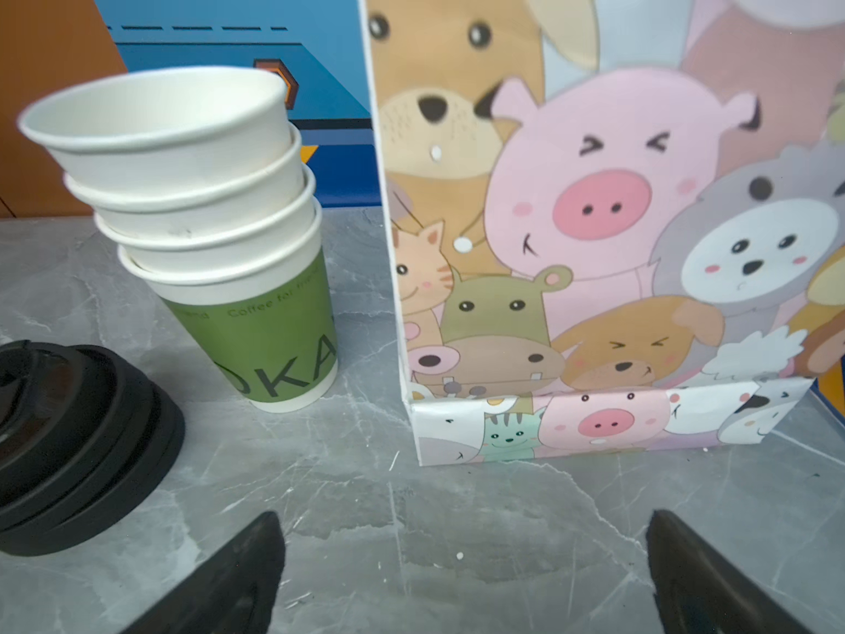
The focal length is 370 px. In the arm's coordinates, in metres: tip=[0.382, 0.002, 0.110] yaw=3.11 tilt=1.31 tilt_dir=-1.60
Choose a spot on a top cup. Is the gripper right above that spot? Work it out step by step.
Top cup: at (218, 135)
Going straight down, the gripper lands at: (458, 624)
Gap right in the image ≈ -0.085 m
Gap up in the image ≈ 0.099 m
Image right, in the arm's axes = (cos(yaw), sin(yaw)) = (cos(3.11), sin(3.11)) = (-1.000, 0.032)
Image up, in the arm's axes = (-sin(yaw), cos(yaw)) = (-0.032, -1.000)
Move = gap right × image right + gap up × image up = -0.085 × (-1.000, 0.032) + 0.099 × (-0.032, -1.000) = (0.082, -0.102) m
Target = tip + move = (0.382, 0.002) + (0.082, -0.102) = (0.464, -0.100) m
Distance to move = √(0.082² + (-0.102)²) = 0.131 m
Lined up (within 0.02 m)? 0.131 ≥ 0.02, so no
